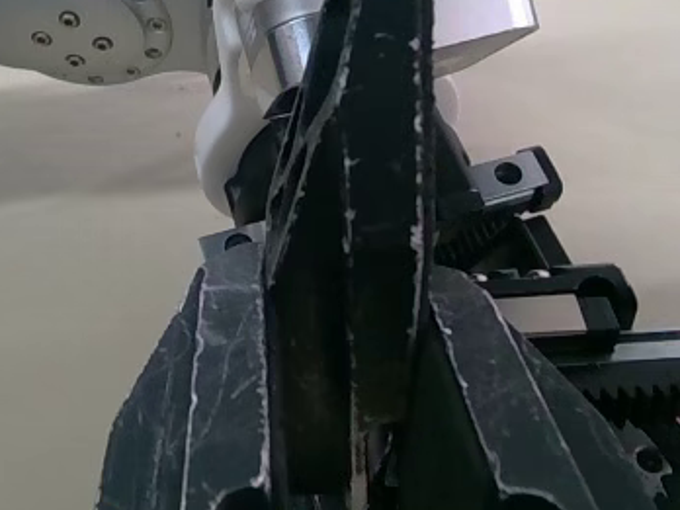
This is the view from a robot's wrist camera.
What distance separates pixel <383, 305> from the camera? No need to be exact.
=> 7 cm
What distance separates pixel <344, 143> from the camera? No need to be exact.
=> 7 cm
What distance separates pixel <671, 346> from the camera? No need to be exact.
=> 12 cm
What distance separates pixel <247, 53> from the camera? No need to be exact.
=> 14 cm
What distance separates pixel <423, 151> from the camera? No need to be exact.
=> 7 cm
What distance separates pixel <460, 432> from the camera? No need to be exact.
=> 7 cm
